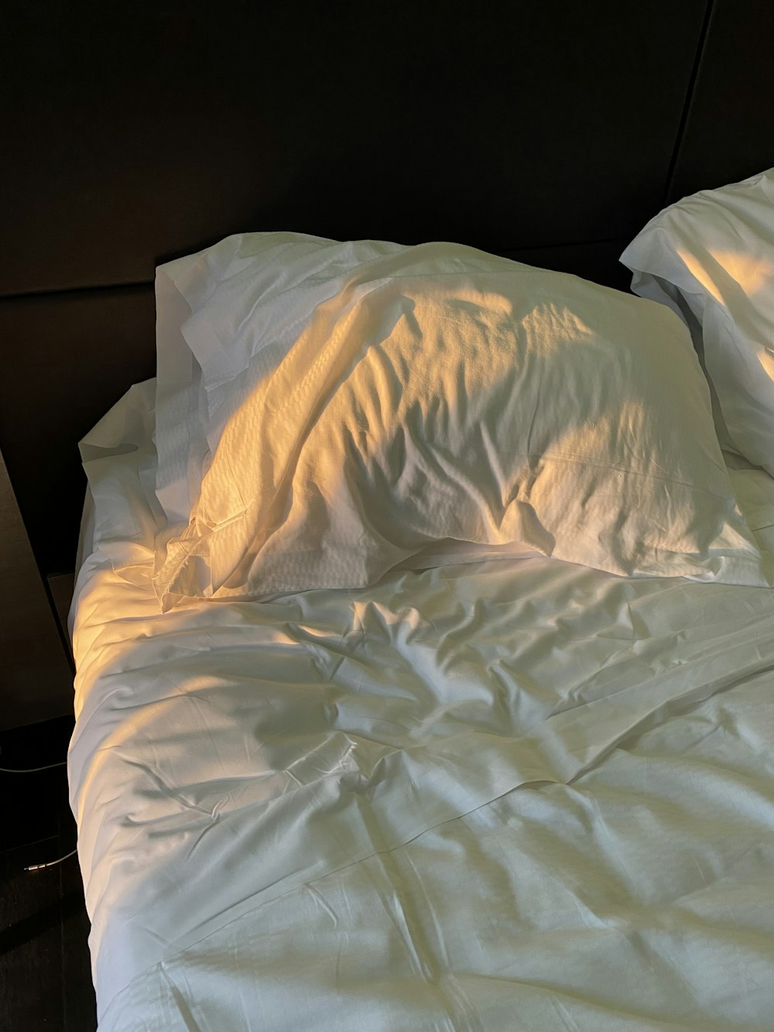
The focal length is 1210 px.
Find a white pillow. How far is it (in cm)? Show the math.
Pixel: (232, 337)
Endpoints: (156, 492), (299, 234)
Apparent span = sqrt((299 - 156)**2 + (492 - 234)**2) = 295 px
Real span ~ 35.0 cm
Distance from the camera = focal length * real span / apparent span = 1210 * 35.0 / 295 = 143.6 cm
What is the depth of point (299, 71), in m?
1.426
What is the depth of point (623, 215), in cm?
171.4
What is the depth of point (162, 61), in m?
1.373
